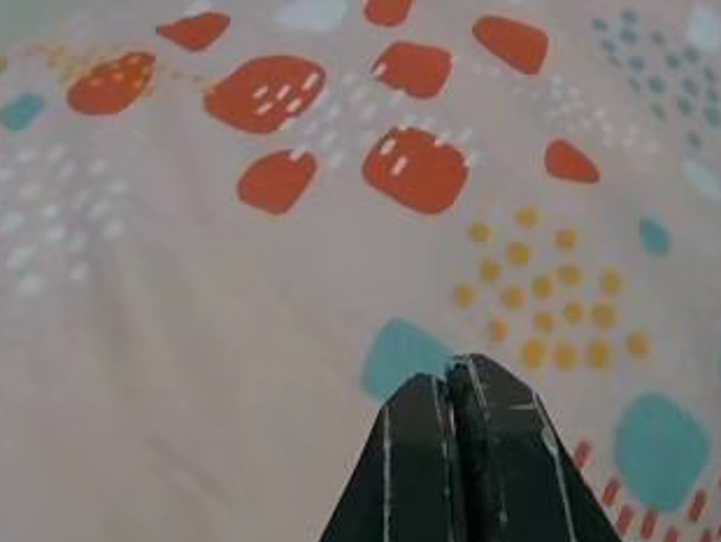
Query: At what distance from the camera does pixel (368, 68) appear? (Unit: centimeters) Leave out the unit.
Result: 33.3
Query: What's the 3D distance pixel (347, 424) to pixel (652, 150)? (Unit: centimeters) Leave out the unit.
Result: 15.4
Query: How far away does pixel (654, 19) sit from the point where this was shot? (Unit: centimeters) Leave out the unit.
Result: 37.1
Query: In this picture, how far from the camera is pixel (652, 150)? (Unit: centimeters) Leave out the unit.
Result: 32.5
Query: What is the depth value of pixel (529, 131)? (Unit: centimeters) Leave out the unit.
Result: 31.7
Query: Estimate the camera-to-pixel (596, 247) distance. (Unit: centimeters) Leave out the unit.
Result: 29.1
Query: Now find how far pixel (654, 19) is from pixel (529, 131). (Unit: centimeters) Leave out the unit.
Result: 9.6
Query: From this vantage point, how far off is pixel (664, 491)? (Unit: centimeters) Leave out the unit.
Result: 25.7
